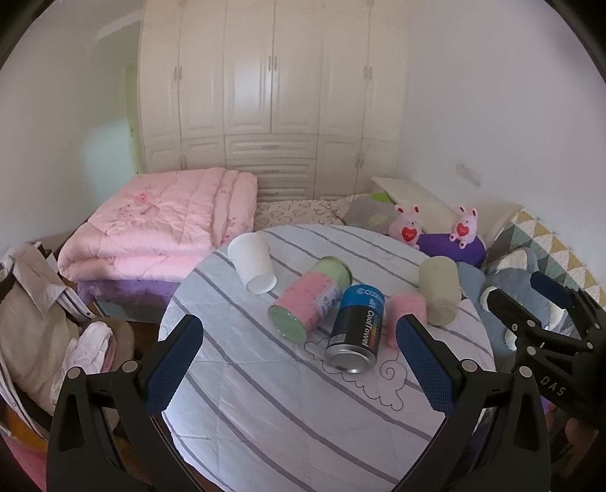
- Suppose something hits the pale beige cup at [441, 290] on the side opposite the pink-and-green can at [311, 299]. Does the pale beige cup at [441, 290] move left or right in the image?
- left
- A lid slides in horizontally and hides the white paper cup at [253, 263] only after hiding the pale beige cup at [441, 290]. From which side of the image does it enter: right or left?
- right
- Passing an item from the spot of the white paper cup at [253, 263] to the spot of the blue-black can at [356, 329], which image direction does it move: right or left?
- right
